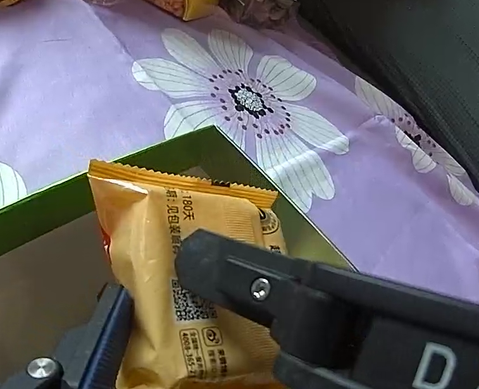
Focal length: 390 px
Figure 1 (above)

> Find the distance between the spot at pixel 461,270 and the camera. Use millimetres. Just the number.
385
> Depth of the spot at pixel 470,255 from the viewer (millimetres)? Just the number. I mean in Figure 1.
409
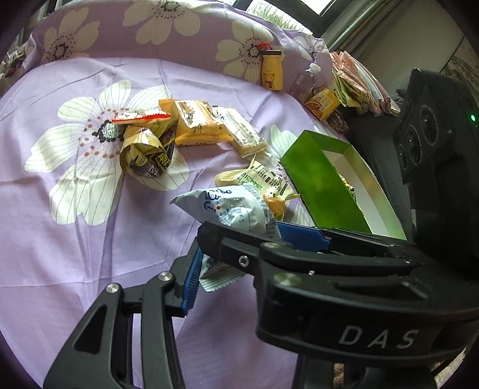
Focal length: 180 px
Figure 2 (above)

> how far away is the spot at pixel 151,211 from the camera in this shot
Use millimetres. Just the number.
162
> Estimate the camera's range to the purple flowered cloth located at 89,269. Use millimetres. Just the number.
104
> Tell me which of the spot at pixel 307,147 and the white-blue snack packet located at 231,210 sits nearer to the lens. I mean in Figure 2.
white-blue snack packet located at 231,210
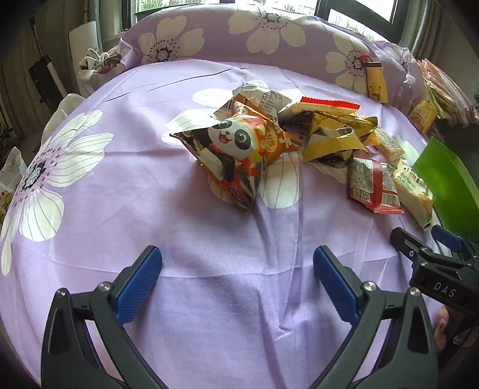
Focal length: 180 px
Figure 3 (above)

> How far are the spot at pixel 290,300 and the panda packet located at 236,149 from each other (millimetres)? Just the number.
98
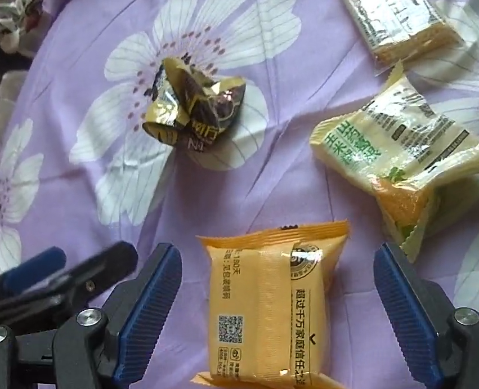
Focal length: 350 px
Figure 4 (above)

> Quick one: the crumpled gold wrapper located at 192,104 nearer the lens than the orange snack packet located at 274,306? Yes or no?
No
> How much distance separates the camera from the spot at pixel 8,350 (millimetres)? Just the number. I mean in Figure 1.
166
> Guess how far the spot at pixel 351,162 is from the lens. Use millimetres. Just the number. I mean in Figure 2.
371
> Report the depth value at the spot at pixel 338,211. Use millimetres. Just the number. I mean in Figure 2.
220
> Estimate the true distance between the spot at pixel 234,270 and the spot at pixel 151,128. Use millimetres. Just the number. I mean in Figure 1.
239
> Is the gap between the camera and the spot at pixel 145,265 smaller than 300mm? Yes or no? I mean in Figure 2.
Yes
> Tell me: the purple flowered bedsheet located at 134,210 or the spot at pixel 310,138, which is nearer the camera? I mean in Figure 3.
purple flowered bedsheet located at 134,210
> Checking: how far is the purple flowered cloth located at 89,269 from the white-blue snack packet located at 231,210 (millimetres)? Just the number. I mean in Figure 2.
129
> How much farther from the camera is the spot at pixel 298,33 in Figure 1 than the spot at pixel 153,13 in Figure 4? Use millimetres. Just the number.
242
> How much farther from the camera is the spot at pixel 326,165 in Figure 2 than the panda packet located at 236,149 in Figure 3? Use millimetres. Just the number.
114
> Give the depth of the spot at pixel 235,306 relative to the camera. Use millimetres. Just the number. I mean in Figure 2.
146
